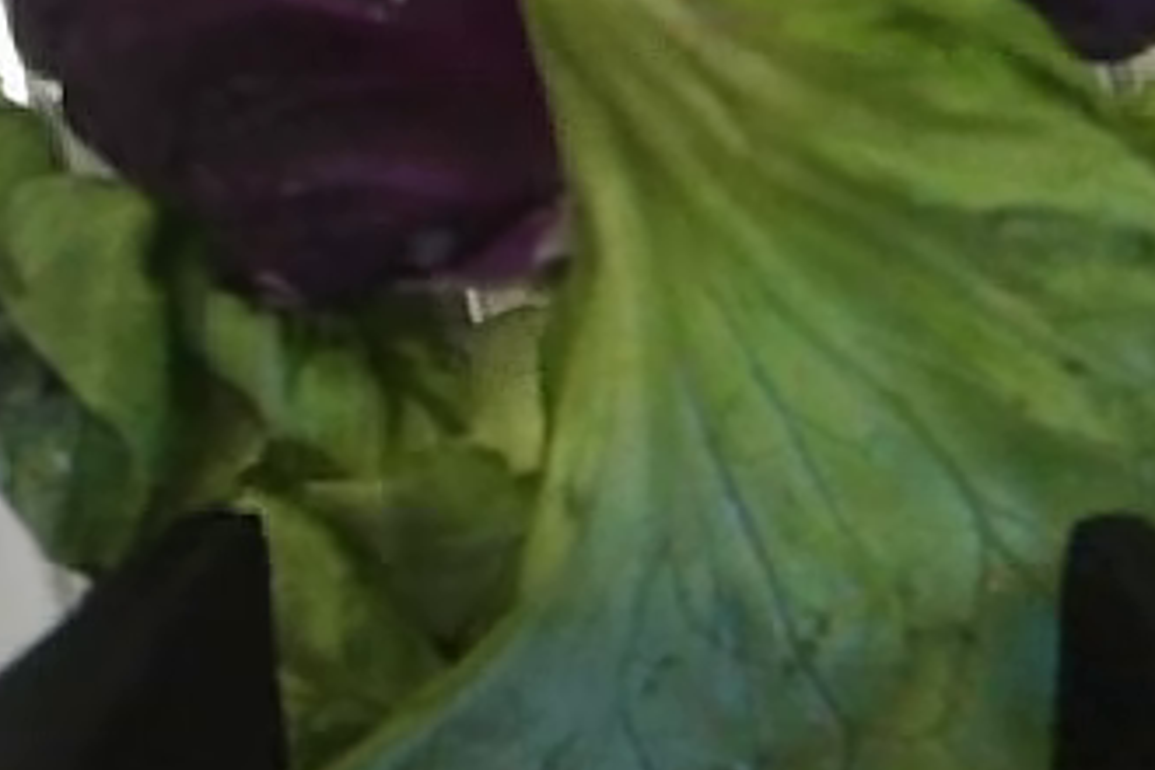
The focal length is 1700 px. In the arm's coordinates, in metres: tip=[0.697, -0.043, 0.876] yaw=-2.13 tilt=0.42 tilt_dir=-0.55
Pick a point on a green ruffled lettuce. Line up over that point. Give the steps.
Green ruffled lettuce: pixel (943, 439)
Where the gripper would land: (668, 607)
Offset right in the picture ≈ 0.022 m
Offset up in the picture ≈ 0.012 m
Picture right, in the arm's axes = (cos(yaw), sin(yaw)) = (cos(-2.13), sin(-2.13)) = (-0.531, -0.848)
Picture up, in the arm's axes = (-sin(yaw), cos(yaw)) = (0.848, -0.531)
Move = offset right * picture right + offset up * picture up = 0.022 * (-0.531, -0.848) + 0.012 * (0.848, -0.531) = (-0.002, -0.025) m
New position = tip + move = (0.697, -0.043) + (-0.002, -0.025) = (0.695, -0.068) m
Distance to move = sqrt((-0.002)^2 + (-0.025)^2) = 0.025 m
Lined up to begin with (within 0.02 m)? 0.025 >= 0.02, so no
